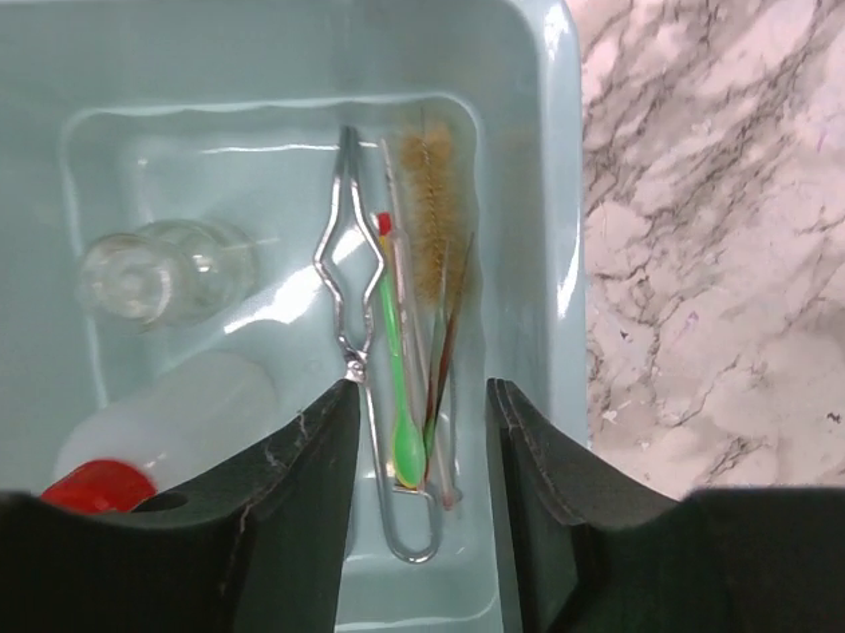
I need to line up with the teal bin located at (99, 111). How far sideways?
Estimate: 142mm left.
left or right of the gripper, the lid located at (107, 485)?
I'm going with left.
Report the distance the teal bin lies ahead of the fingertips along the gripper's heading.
About 144mm, forward only.
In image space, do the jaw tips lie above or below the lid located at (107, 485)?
The jaw tips appear above the lid located at (107, 485) in the picture.
